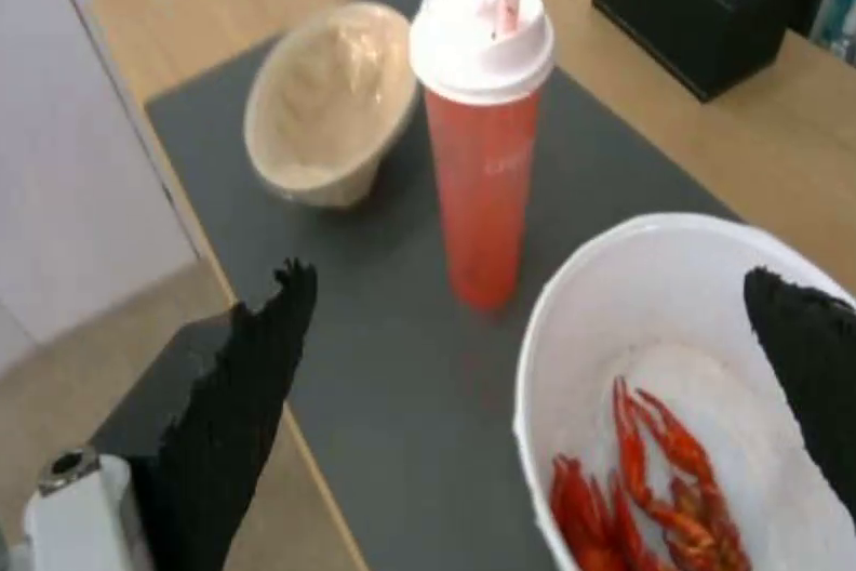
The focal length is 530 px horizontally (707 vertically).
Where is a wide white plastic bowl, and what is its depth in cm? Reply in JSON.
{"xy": [664, 274], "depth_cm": 38.5}
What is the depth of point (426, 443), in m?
0.39
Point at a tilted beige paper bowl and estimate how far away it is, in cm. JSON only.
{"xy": [328, 104], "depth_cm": 53.8}
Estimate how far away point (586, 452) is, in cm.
37.8
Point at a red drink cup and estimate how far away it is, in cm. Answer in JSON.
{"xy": [483, 128], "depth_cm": 31.9}
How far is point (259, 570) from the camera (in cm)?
101.2
